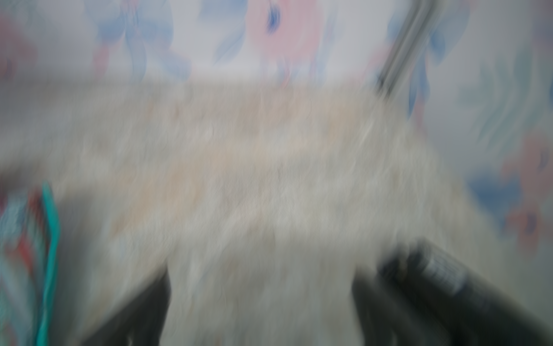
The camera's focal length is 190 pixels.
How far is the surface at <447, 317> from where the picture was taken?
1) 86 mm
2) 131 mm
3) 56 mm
2
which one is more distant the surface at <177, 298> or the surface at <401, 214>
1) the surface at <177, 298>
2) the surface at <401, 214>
2
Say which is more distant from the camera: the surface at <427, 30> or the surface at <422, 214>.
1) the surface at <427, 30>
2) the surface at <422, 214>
1
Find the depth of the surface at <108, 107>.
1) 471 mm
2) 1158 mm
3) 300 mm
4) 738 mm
3
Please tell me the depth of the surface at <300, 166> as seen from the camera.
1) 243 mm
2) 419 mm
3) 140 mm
1
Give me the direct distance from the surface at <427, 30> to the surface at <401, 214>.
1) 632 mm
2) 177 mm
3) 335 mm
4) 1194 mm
3
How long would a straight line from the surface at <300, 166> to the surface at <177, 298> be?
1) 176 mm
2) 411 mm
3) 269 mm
1
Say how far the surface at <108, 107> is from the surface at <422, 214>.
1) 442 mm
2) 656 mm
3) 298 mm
1
